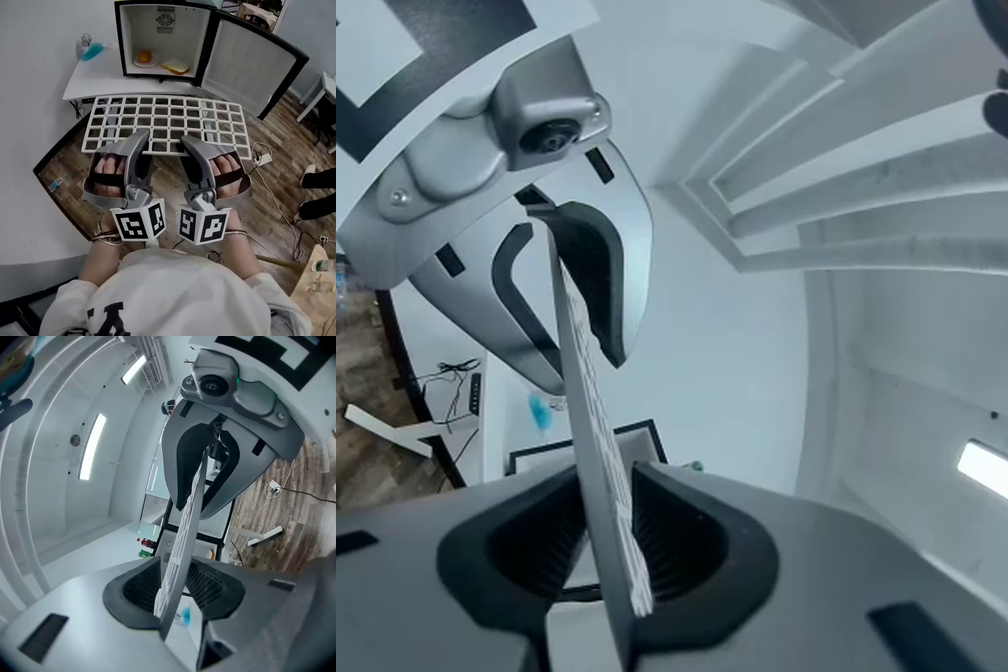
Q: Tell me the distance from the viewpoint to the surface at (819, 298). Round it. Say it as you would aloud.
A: Six feet
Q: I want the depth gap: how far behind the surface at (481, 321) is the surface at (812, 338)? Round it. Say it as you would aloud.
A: Six feet
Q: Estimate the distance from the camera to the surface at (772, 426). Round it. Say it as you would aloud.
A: Six feet
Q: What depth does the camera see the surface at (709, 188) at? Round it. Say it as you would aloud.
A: Four feet
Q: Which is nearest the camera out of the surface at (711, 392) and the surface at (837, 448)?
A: The surface at (711, 392)
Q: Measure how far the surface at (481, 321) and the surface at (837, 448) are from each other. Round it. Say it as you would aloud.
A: Ten feet
